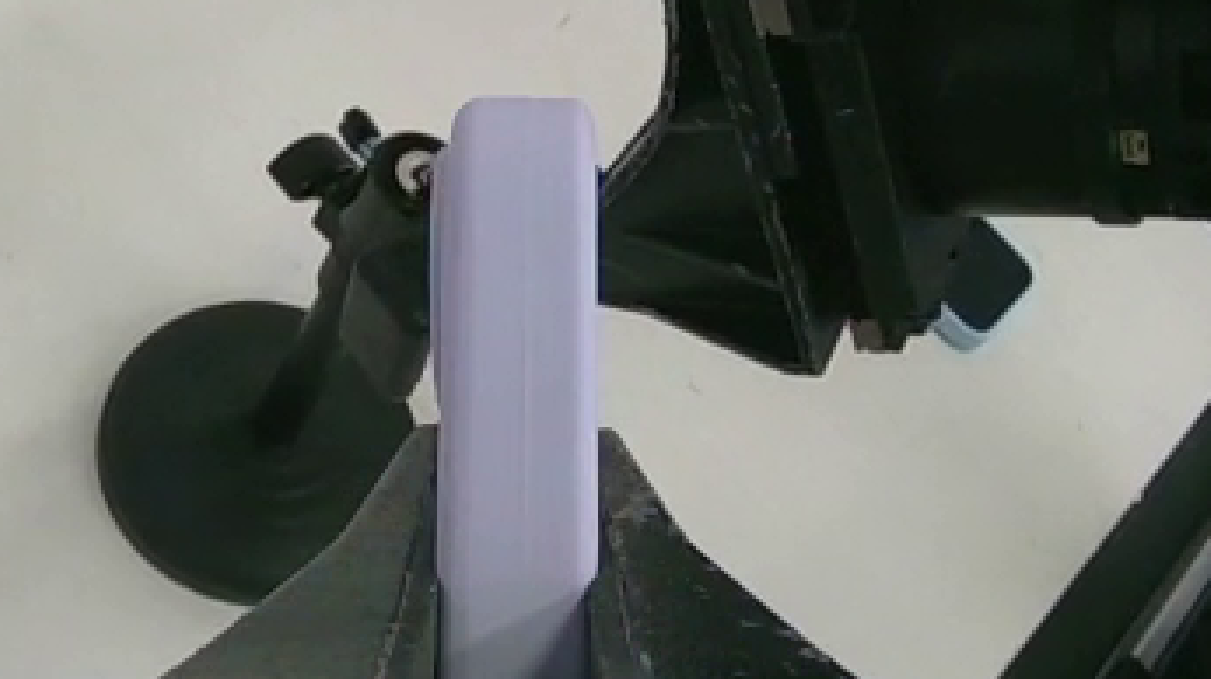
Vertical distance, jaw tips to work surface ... 0.31m.
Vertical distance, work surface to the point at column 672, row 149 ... 0.24m.
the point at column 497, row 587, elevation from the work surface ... 0.34m.
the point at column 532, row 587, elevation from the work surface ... 0.35m.
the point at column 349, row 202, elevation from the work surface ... 0.16m.
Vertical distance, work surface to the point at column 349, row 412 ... 0.02m.
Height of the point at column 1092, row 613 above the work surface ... 0.00m.
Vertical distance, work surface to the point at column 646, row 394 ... 0.00m.
